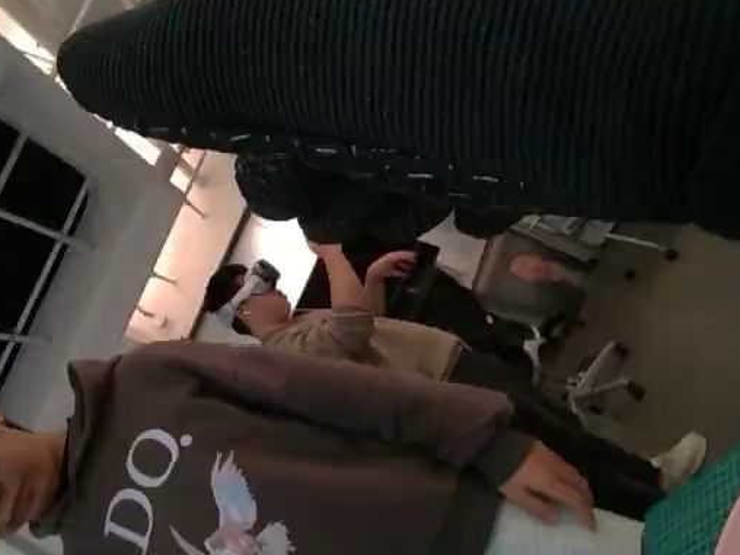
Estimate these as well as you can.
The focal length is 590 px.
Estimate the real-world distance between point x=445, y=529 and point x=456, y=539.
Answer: 16 mm
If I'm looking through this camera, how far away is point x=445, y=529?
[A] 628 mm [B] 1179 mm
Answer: [A]
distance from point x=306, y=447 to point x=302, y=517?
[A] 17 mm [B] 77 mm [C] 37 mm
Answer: [B]
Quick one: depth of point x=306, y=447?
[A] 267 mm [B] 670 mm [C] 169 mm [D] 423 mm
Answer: [B]
